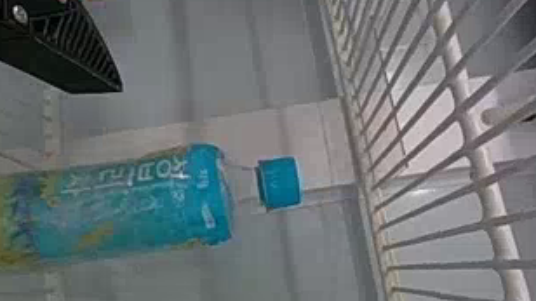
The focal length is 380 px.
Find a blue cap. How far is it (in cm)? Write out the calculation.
Pixel: (281, 181)
Opposite edges: (275, 157), (282, 207)
Apparent span = √((282 − 275)² + (207 − 157)²) = 50 px
True span ≈ 3.1 cm
Distance from the camera = focal length × true span / apparent span = 380 × 3.1 / 50 = 23.6 cm
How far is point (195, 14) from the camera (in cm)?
39.8
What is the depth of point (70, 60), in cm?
14.2
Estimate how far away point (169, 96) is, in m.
0.385
